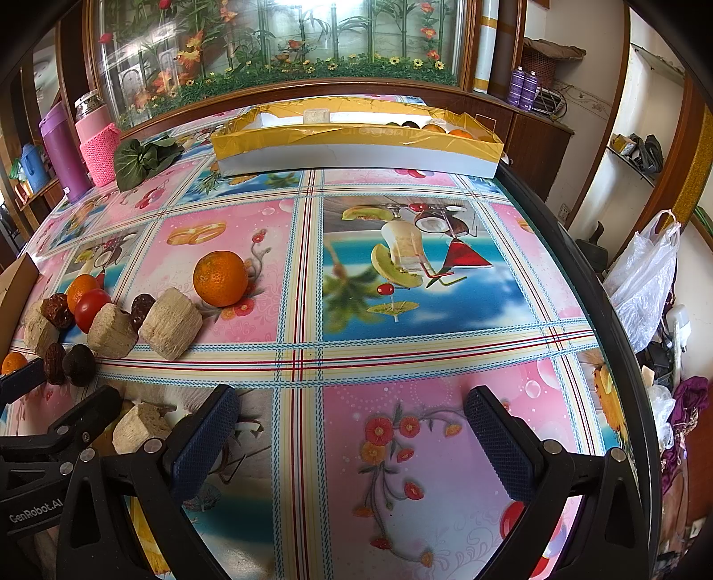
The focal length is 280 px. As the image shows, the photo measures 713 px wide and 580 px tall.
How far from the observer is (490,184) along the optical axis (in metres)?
0.233

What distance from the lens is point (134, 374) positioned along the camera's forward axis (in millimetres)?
114

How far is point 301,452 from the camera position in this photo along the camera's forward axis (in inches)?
3.89

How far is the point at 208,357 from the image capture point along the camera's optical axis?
0.123 metres

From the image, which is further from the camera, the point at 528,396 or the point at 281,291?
the point at 281,291

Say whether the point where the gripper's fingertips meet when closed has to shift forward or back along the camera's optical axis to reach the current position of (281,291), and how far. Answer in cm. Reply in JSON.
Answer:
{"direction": "forward", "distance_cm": 1.9}

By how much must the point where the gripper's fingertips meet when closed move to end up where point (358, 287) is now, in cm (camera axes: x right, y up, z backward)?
(0.2, 4.8, -2.1)

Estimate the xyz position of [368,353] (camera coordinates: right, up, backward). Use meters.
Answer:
(0.007, -0.021, -0.126)

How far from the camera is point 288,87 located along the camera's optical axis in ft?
2.729

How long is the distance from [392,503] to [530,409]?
78 millimetres

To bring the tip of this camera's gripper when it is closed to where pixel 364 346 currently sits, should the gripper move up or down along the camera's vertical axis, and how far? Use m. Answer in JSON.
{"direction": "up", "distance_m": 0.018}

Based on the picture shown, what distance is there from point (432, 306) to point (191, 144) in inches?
17.77

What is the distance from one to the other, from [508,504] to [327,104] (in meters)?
0.456

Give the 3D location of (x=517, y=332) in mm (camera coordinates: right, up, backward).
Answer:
(91, -13, -132)

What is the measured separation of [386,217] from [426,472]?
0.163 metres

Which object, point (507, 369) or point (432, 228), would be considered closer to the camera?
point (507, 369)

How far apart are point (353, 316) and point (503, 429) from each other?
0.291 feet

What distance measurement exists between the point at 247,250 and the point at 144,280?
8.4cm

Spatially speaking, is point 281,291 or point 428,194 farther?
point 428,194

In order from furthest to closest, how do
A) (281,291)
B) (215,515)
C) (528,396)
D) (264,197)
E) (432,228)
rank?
1. (264,197)
2. (432,228)
3. (281,291)
4. (528,396)
5. (215,515)

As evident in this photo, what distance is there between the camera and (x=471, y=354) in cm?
12.5

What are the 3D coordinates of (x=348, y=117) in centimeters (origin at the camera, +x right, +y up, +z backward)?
(-0.5, 26.7, -31.7)

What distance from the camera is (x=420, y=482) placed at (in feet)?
0.297

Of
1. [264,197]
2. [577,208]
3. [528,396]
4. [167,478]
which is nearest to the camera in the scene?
[167,478]

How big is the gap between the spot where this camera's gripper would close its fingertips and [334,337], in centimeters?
2.4

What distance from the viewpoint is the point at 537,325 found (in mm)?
134

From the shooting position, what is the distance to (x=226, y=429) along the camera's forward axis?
0.092 metres
